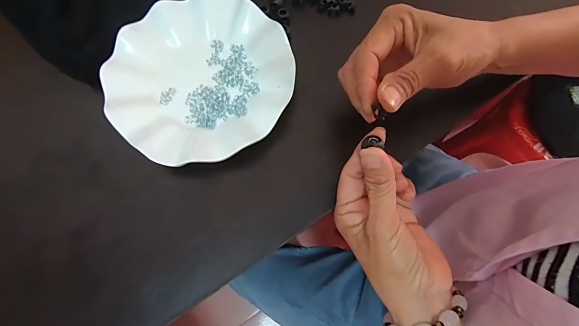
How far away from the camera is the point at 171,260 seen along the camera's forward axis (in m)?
0.286

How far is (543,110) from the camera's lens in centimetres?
61.2

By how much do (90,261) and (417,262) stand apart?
0.285 m

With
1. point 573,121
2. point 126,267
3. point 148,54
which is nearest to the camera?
point 126,267

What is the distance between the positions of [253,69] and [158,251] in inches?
7.93

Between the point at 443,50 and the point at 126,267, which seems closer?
the point at 443,50

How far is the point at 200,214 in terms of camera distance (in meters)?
0.298

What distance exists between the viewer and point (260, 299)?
46.3 cm

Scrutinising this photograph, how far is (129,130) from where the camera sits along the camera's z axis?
296mm

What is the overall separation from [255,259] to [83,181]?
188 mm

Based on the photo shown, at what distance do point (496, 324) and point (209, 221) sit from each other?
0.792 ft

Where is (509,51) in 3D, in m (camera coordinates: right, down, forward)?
(0.175, -0.089, 0.241)

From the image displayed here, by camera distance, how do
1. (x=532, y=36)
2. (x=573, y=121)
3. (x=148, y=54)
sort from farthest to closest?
(x=573, y=121)
(x=148, y=54)
(x=532, y=36)

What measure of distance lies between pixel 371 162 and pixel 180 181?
19.0 centimetres

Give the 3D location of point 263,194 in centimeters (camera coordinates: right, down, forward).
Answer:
(-2.5, 3.1, 30.1)

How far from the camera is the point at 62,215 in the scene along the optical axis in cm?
30.7

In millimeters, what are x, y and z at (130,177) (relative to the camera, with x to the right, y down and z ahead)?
(-156, 14, 308)

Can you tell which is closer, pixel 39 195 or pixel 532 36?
pixel 532 36

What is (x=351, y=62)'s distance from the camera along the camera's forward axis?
238 mm

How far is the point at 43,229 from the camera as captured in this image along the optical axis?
1.008 ft

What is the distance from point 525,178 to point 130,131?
40.3 centimetres

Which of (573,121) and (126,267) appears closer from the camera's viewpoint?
(126,267)

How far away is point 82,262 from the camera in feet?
0.965
